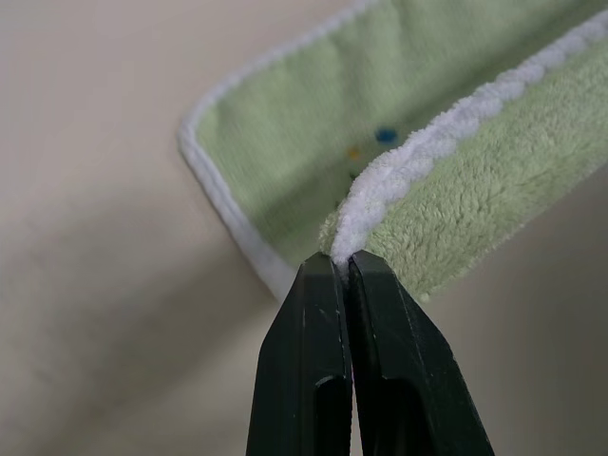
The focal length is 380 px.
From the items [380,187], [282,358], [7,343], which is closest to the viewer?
[282,358]

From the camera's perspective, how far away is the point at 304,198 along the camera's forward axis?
0.586 ft

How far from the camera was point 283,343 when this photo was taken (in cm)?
6.4

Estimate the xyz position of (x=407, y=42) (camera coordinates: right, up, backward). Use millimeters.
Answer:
(57, 104, -206)

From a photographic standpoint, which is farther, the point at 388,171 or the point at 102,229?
the point at 102,229

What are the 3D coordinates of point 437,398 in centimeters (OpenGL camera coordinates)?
(2.0, -2.6, -5.6)

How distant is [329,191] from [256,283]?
5.5cm

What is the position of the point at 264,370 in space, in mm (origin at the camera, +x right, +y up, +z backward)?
(-7, -23, -61)

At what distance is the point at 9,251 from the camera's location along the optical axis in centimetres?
17.2

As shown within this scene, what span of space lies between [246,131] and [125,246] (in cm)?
8.1

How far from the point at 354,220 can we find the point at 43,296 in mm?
150

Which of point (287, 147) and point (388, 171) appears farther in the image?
point (287, 147)

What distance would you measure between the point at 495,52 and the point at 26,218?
0.26 meters

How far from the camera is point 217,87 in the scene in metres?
0.20

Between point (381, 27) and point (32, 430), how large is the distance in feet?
0.83

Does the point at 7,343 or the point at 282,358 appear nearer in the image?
the point at 282,358

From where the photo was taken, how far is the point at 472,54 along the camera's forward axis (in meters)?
0.20

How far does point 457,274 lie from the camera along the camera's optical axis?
112 millimetres

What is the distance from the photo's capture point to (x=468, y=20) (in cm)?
20.8

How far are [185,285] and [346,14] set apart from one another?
6.93 inches

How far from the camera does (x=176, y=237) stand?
0.17 m

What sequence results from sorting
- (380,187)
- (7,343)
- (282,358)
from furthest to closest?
(7,343), (380,187), (282,358)

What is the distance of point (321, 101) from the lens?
0.20 m
